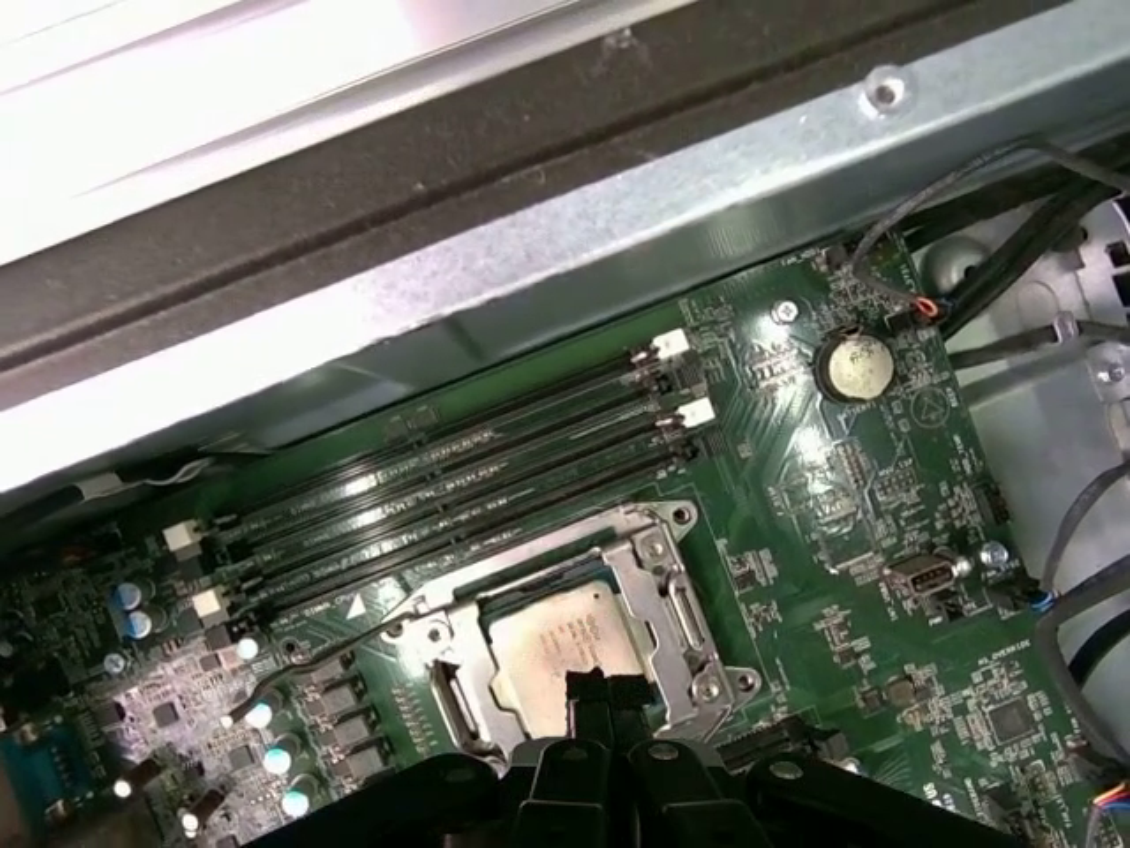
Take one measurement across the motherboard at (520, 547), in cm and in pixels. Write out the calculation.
True size ~ 29.9 cm
Edges: (41, 547), (1014, 547)
Size in the image = 1014 - 41 = 973 px
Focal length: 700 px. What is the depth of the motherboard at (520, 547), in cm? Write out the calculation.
Distance = focal length * true size / size in the image = 700 * 29.9 / 973 = 21.5 cm
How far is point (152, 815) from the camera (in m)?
0.211
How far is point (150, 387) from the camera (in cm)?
6.3
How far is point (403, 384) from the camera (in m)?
0.191
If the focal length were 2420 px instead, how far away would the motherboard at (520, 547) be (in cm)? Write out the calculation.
Distance = focal length * true size / size in the image = 2420 * 29.9 / 973 = 74.4 cm
